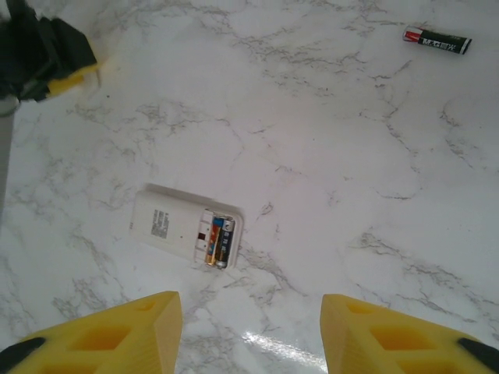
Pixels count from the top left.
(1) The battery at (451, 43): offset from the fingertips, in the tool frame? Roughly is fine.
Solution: right 13 cm, up 8 cm and forward 16 cm
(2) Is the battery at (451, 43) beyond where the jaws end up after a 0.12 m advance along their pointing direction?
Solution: yes
